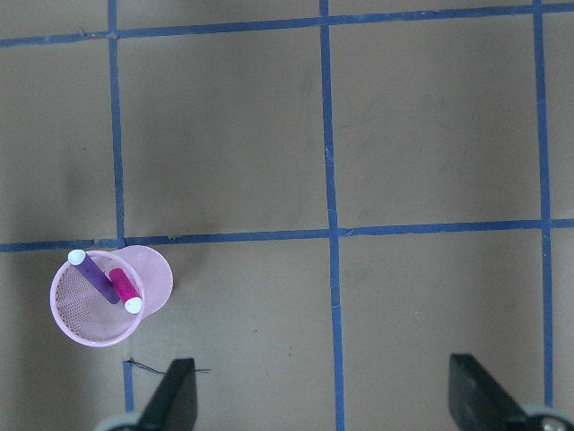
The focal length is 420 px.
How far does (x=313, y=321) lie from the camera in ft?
1.58

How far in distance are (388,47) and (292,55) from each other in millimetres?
108

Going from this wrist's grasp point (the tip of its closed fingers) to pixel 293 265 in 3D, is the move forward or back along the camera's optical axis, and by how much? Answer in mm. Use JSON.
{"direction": "forward", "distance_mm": 321}

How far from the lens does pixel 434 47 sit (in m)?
0.47

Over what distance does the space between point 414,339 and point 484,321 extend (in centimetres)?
8.2

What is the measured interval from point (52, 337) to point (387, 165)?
44.2 cm

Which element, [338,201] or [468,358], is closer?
[468,358]

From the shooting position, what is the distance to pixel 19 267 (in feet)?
1.62

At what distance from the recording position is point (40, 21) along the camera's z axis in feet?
1.59

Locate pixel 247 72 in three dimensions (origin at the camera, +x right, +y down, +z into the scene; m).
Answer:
(-0.047, -0.164, 0.477)

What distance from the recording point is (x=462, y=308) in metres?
0.47

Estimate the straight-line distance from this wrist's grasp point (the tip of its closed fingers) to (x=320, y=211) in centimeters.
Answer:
32.5

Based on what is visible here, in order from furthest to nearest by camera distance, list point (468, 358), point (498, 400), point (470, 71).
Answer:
point (470, 71) > point (468, 358) > point (498, 400)

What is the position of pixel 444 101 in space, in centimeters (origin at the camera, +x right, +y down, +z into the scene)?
(17.5, -12.8, 46.9)

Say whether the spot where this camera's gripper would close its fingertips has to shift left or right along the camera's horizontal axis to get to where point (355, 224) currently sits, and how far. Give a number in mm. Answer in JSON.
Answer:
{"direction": "right", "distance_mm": 65}

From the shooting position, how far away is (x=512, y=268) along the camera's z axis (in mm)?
472

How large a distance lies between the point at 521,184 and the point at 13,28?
61.4 centimetres

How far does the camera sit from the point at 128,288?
0.40m

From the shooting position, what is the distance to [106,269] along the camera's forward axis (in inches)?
16.11

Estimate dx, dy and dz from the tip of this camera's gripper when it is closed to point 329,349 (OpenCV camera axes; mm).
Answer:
(35, 97, 322)

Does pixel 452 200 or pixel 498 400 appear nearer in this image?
pixel 498 400

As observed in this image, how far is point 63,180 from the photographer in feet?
1.60

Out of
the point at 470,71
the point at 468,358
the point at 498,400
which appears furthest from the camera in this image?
the point at 470,71

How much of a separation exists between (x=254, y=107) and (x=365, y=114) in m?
0.13

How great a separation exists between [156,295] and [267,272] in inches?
4.89

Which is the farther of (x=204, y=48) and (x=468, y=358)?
(x=204, y=48)

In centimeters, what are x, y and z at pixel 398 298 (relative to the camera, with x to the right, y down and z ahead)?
(12.6, 9.5, 47.8)
